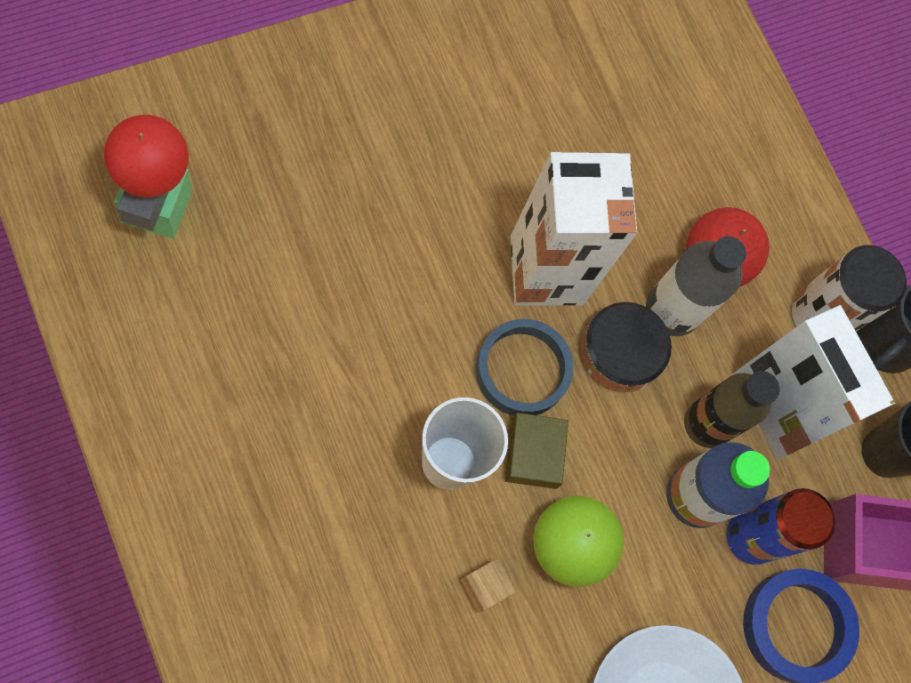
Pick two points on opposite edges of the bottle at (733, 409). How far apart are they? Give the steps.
Real size ≈ 4.8 cm
Edge pixels: (718, 385), (747, 430)
Size in the image = √((747 − 718)² + (430 − 385)²) = 54 px
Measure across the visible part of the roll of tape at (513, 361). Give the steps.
Real size ≈ 9.1 cm
Edge pixels: (483, 343), (565, 392)
Size in the image = √((565 − 483)² + (392 − 343)²) = 96 px
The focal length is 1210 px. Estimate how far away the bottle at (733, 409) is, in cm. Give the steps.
Depth = focal length × real size / size in the image = 1210 × 4.8 / 54 = 107.6 cm
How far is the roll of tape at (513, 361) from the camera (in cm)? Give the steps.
Depth = focal length × real size / size in the image = 1210 × 9.1 / 96 = 114.7 cm
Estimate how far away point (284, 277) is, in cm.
118.4
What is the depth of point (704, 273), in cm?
109.6
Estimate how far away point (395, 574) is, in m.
1.117
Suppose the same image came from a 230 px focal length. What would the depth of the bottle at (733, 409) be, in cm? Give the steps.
Depth = focal length × real size / size in the image = 230 × 4.8 / 54 = 20.4 cm
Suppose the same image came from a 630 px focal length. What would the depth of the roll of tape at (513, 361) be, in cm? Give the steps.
Depth = focal length × real size / size in the image = 630 × 9.1 / 96 = 59.7 cm
